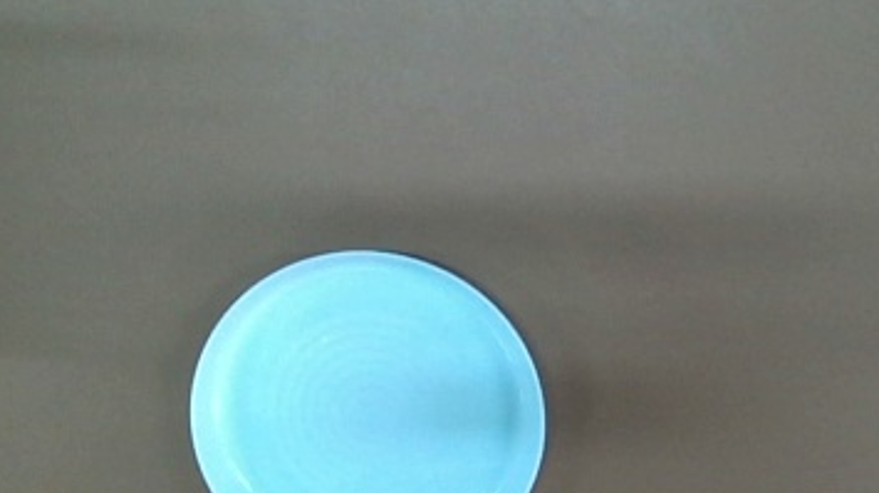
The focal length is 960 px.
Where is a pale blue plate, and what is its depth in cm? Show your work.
Position in the image: (365, 395)
Endpoints: (191, 417), (543, 417)
Apparent size = 543 - 191 = 352 px
Physical size ≈ 18.6 cm
Distance from the camera = focal length * physical size / apparent size = 960 * 18.6 / 352 = 50.7 cm
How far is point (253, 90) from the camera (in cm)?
47.6
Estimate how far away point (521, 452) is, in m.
0.511
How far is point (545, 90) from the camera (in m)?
0.474
